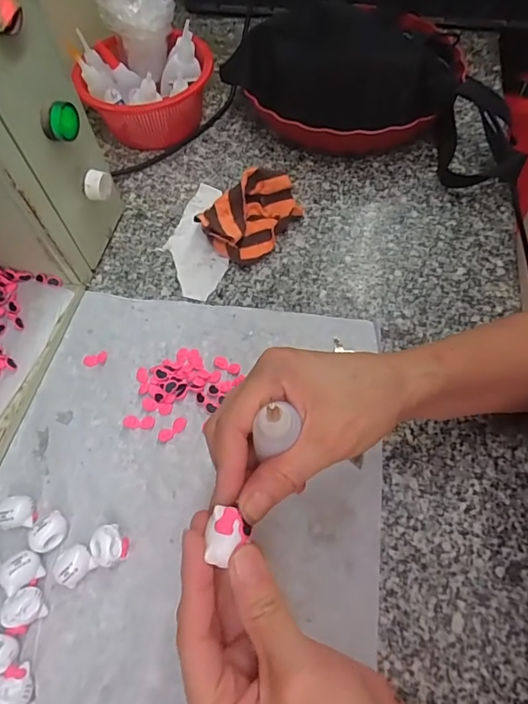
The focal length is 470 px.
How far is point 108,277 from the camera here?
0.45m

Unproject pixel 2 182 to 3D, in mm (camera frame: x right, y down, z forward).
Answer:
(-181, -118, 311)

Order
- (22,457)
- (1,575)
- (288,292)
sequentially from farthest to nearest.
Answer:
(288,292) → (22,457) → (1,575)

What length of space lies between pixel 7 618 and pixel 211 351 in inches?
8.92

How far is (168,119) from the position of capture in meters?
0.48

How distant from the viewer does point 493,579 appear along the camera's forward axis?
0.33 m

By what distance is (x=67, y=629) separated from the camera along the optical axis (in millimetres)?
318

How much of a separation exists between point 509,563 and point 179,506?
0.23 metres

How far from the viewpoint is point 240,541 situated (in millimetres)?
225

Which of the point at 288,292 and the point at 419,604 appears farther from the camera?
the point at 288,292

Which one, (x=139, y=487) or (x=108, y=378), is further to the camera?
(x=108, y=378)

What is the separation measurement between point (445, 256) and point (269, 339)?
0.19 metres

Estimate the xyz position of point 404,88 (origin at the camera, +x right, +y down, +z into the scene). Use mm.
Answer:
(143, -271, 460)

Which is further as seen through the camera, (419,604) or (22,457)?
(22,457)

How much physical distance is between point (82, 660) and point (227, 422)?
0.650 feet

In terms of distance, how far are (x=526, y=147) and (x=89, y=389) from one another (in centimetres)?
103.1

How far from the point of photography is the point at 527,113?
925 millimetres

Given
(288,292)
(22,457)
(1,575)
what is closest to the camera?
(1,575)

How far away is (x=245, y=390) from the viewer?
0.24 meters

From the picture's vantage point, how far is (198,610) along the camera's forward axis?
0.21m

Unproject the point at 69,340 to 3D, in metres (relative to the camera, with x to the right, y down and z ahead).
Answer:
(-0.175, -0.013, 0.416)

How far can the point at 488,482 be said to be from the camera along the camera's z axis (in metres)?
0.35

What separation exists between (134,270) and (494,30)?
23.11 inches
